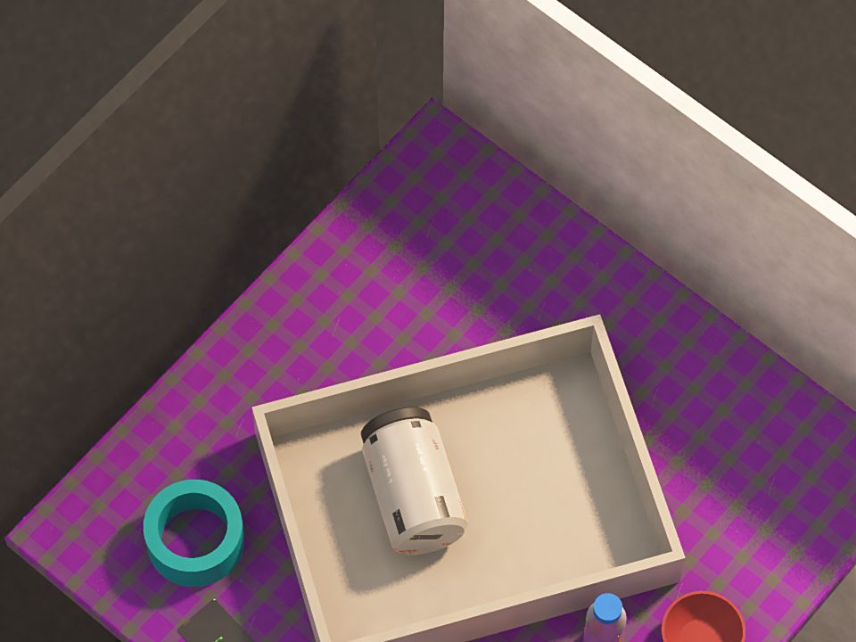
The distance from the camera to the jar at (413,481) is eleven feet.
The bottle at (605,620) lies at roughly ten feet from the camera.
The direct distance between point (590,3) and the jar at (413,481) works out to five feet.
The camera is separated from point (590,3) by fifteen feet.
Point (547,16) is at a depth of eleven feet.
